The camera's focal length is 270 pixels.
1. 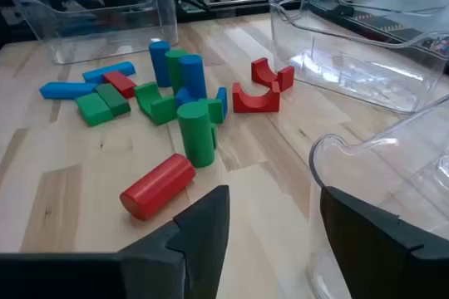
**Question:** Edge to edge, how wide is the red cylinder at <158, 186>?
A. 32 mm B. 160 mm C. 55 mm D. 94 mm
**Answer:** A.

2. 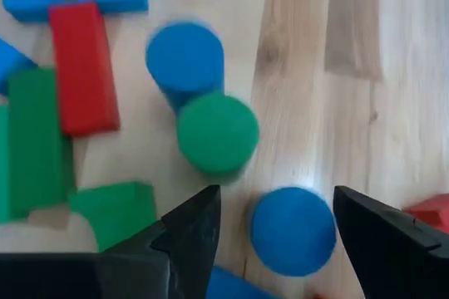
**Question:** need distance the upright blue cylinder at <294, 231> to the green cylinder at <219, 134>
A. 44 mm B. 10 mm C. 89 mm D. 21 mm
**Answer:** A.

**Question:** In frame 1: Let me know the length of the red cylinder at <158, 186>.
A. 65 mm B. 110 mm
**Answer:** A.

